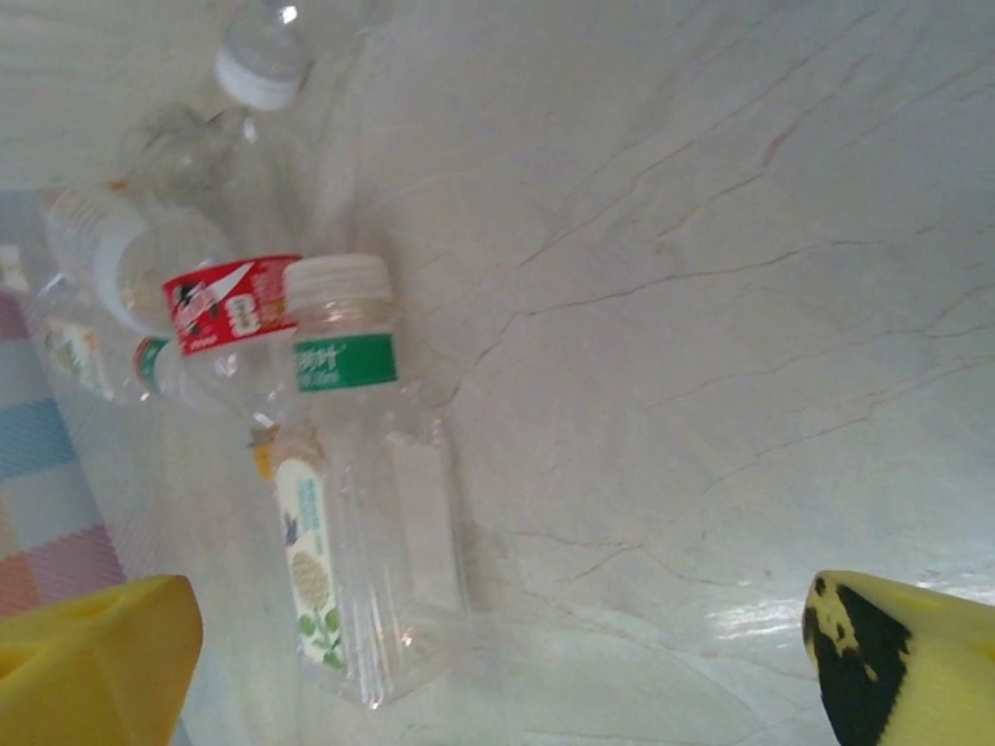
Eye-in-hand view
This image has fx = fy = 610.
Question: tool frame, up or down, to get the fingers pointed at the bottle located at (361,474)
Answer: It's down.

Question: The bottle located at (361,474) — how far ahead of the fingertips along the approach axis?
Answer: Estimated 11.2 cm.

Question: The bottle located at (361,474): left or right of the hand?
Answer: Should be left.

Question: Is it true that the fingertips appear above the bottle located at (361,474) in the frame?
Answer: No.

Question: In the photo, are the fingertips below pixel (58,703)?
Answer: No.

